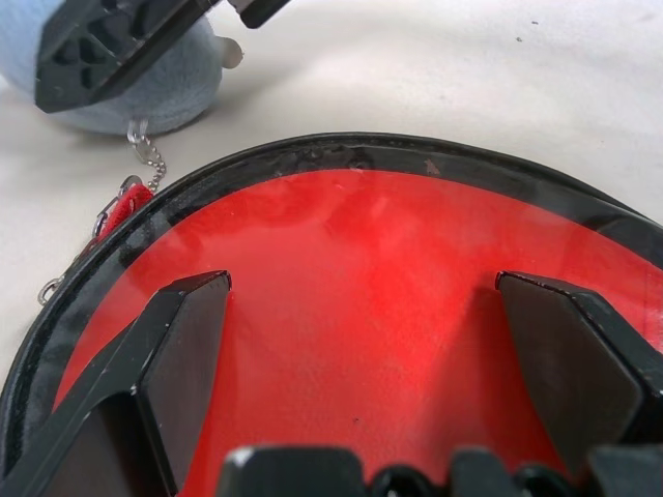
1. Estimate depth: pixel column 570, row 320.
74 mm
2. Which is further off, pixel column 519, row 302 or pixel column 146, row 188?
pixel column 146, row 188
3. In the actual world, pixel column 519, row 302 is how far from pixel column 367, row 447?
49 mm
